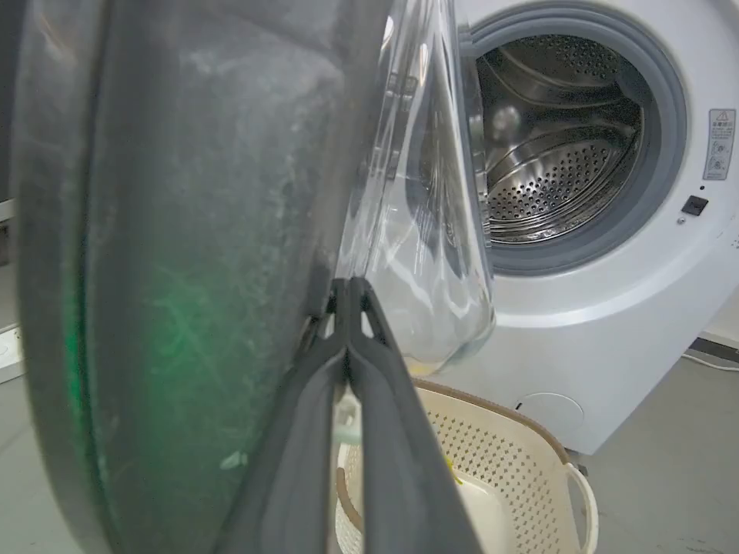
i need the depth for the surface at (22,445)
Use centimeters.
Estimated at 51.7 centimeters.
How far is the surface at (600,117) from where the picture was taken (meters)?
It's roughly 0.473 meters from the lens.
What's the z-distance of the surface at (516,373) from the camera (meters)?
Its depth is about 0.621 meters.
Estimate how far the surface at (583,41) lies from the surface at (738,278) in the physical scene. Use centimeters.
35.0 centimeters or so.
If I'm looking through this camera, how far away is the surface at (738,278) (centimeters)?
It's 46.5 centimeters away.
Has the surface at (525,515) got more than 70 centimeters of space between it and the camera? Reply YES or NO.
NO
